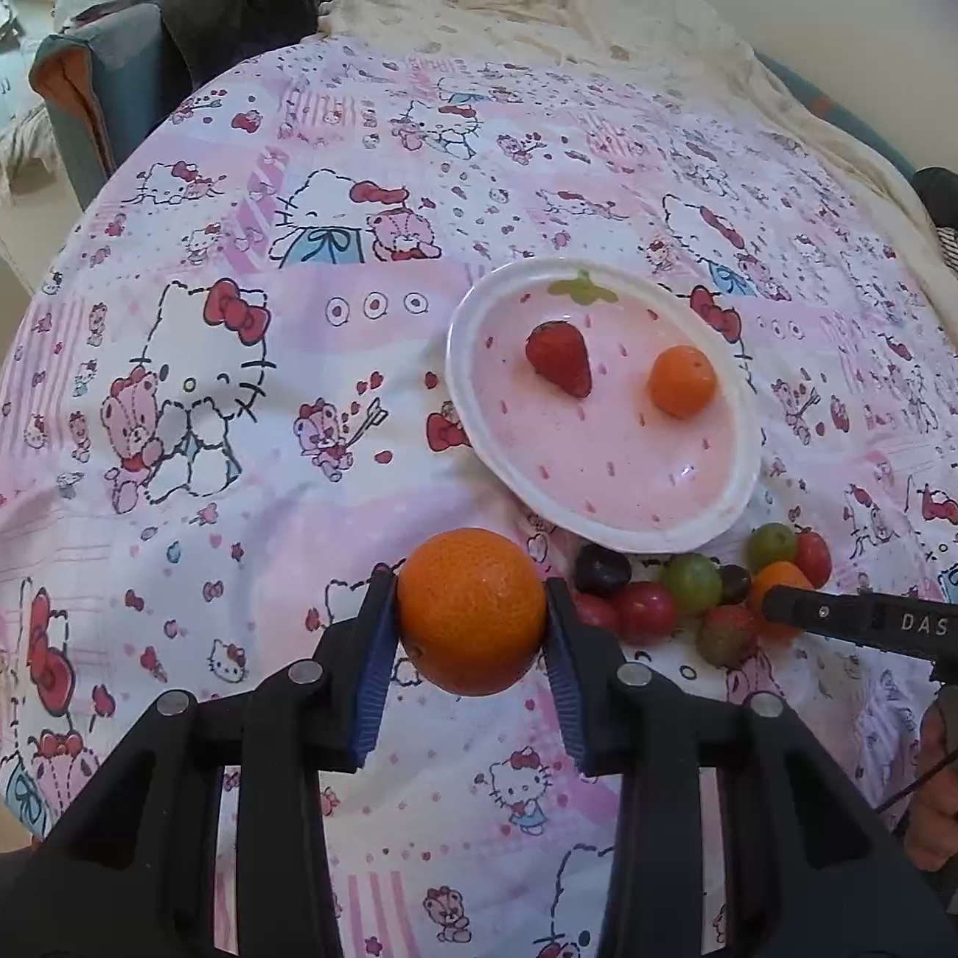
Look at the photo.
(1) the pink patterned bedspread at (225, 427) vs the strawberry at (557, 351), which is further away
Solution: The strawberry.
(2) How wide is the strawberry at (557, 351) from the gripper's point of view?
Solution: 40 mm.
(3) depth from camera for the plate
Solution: 242 mm.
